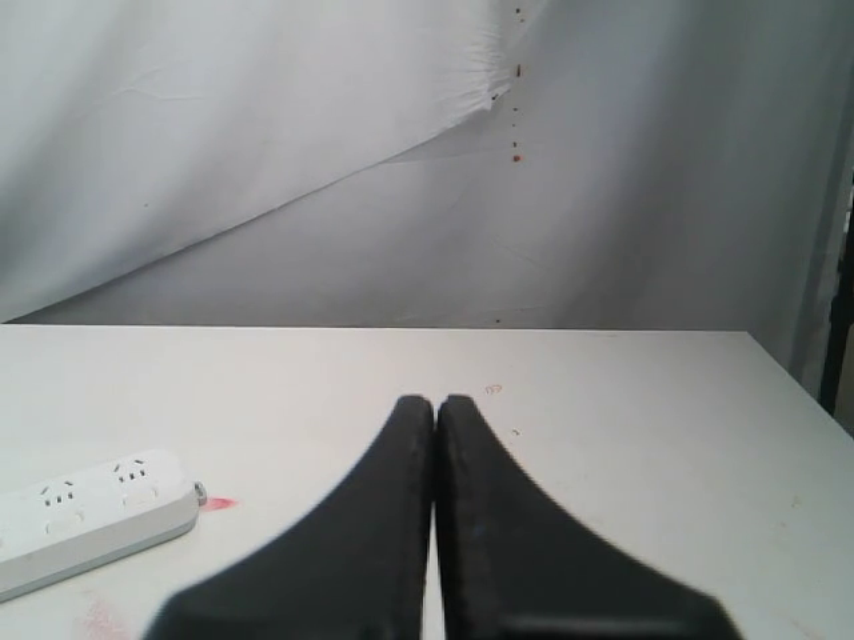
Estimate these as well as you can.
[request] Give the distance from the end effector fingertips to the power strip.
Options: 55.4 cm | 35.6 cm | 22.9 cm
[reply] 35.6 cm
